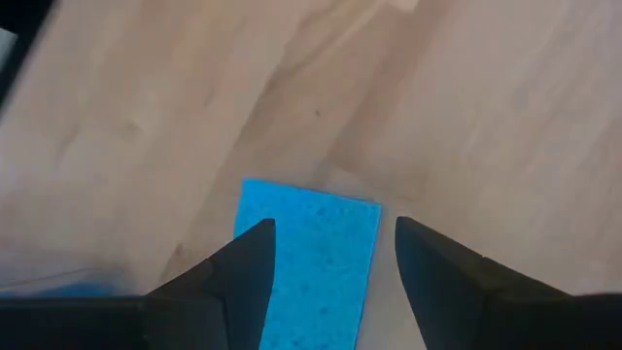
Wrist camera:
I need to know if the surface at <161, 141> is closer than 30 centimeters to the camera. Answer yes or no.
Yes.
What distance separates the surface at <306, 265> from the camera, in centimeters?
13.7
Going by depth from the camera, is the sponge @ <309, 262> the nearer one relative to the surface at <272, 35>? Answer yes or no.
Yes.
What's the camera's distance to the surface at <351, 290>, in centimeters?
13.3
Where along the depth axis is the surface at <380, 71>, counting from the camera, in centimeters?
14.8
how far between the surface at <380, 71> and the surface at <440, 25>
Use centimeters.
3.3
